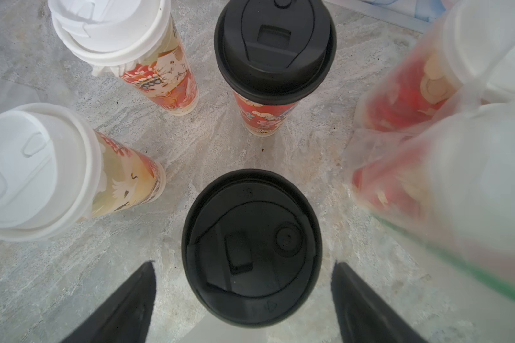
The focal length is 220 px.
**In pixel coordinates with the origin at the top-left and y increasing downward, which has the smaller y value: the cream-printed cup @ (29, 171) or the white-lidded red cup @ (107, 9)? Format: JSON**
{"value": "the white-lidded red cup"}

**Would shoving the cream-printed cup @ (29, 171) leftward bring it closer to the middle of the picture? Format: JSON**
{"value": "no"}

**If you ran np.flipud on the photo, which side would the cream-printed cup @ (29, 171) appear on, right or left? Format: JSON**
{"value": "left"}

